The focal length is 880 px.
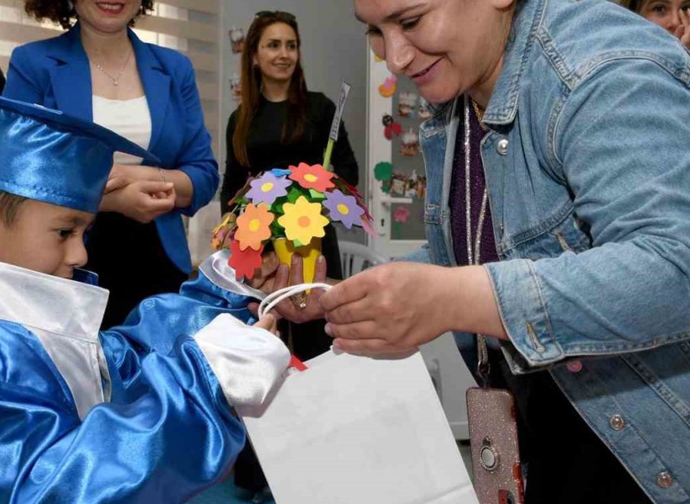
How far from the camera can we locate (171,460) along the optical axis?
1.04m

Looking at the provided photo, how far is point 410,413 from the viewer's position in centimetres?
111

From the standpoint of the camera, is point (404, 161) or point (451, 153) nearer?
point (451, 153)

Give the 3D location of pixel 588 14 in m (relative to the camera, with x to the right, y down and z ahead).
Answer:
(0.28, -0.28, 1.02)

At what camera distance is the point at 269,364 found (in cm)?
107

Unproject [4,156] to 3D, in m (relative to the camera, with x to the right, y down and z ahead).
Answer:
(-0.46, -0.13, 1.19)

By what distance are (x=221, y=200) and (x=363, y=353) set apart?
2672mm

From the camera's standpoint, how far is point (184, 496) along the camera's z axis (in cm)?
107

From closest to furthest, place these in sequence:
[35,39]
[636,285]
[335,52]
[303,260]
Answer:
[636,285]
[303,260]
[35,39]
[335,52]

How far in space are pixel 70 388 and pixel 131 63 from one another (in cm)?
126

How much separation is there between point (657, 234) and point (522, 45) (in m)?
0.33

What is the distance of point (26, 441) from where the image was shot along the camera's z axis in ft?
3.39

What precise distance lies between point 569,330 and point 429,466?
32 cm

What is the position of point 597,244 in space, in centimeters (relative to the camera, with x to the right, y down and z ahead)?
(26, -1, 91)

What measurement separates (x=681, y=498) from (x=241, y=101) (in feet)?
9.66

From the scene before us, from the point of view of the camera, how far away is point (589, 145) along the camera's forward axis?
90cm

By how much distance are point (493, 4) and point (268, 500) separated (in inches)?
96.9

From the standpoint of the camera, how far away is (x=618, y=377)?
1.00 metres

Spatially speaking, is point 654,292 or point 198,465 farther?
point 198,465

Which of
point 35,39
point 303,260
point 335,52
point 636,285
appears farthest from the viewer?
point 335,52

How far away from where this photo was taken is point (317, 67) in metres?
4.89

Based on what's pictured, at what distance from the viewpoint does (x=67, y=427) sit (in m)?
1.08

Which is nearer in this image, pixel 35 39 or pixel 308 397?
pixel 308 397
